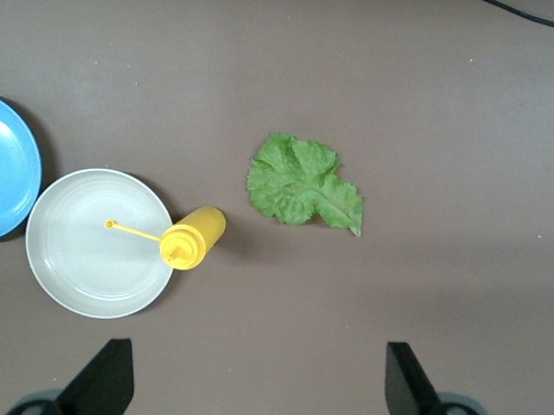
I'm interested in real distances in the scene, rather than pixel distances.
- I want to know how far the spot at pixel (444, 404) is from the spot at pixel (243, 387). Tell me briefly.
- About 21.5 inches apart.
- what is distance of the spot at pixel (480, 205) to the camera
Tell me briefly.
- 22.1 inches or so.
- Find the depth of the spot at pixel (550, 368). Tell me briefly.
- 23.1 inches.
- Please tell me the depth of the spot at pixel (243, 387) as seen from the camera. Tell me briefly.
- The spot at pixel (243, 387) sits about 24.1 inches away.
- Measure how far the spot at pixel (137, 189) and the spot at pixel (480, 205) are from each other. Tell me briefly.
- Close to 17.7 inches.
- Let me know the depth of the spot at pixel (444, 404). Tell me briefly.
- It's about 4.4 inches away.
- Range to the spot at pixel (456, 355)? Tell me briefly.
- That's 23.2 inches.
